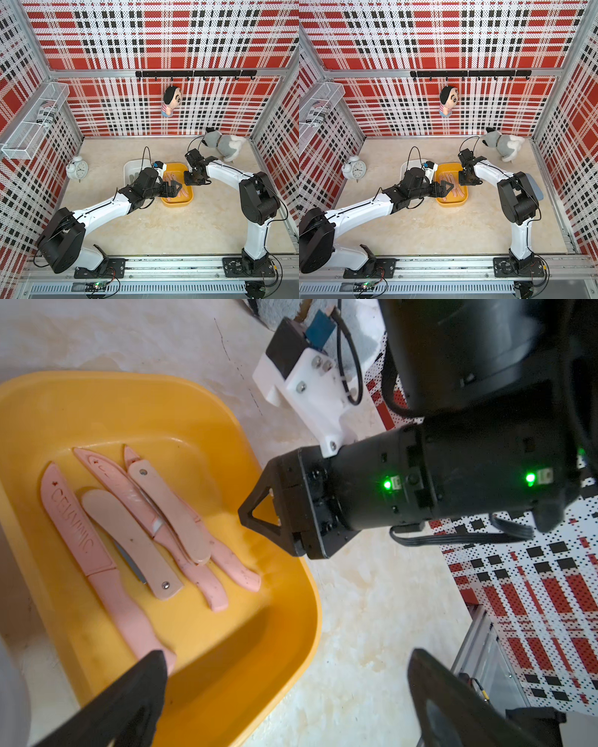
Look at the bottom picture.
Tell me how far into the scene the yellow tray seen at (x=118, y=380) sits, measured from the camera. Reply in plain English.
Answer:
About 17.4cm from the camera.
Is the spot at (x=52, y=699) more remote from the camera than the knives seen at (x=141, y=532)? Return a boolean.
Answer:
false
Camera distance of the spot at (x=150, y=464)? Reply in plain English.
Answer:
The depth is 22.6cm.
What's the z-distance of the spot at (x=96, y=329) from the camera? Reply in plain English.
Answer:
About 23.0cm.
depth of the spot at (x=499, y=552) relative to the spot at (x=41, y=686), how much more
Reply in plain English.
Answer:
The gap is 41.3cm.
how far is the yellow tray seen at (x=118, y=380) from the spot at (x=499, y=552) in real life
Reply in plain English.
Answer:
roughly 68.9cm
